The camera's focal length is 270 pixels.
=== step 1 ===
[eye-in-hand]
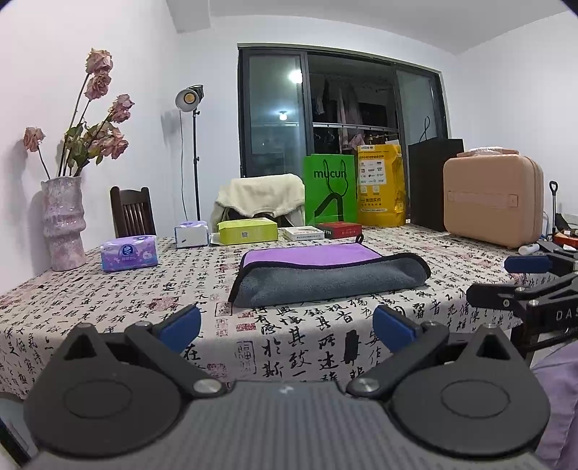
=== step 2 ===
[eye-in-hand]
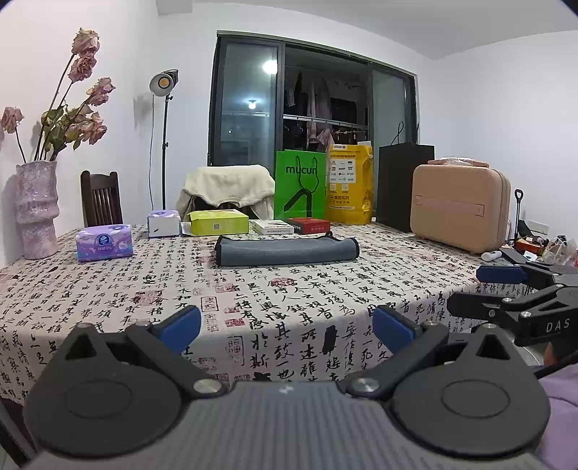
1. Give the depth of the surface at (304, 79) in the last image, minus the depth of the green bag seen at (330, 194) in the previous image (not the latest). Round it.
242cm
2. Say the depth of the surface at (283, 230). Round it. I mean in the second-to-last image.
89cm
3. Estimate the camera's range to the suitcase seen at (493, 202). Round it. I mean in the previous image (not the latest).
53cm
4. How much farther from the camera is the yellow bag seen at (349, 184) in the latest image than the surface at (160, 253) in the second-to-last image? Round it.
31cm
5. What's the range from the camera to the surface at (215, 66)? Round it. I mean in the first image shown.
203cm
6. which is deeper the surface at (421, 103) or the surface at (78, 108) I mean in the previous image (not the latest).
the surface at (421, 103)
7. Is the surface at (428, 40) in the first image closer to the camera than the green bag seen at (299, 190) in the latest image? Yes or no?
no
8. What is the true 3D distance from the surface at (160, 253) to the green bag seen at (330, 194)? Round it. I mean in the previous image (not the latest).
59cm
